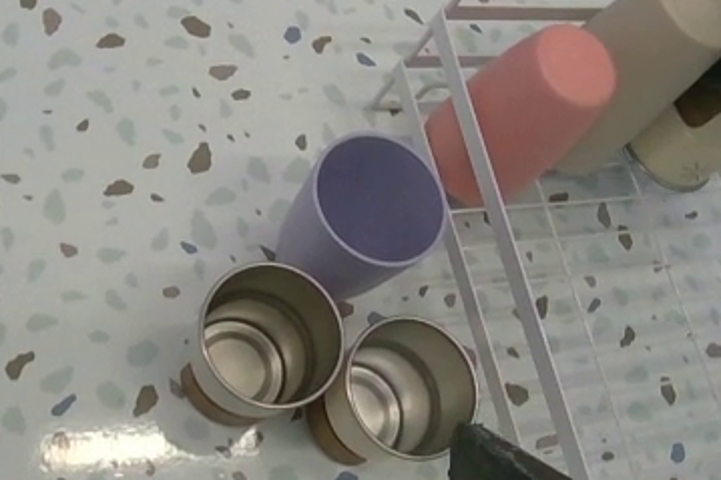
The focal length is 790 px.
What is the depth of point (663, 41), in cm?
43.1
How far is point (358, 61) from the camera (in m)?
0.571
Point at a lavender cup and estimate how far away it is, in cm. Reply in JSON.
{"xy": [368, 209], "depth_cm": 46.8}
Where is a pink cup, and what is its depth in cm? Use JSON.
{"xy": [547, 89], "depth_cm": 41.2}
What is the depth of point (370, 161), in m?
0.439
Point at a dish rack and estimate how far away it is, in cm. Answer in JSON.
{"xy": [667, 406], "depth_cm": 55.8}
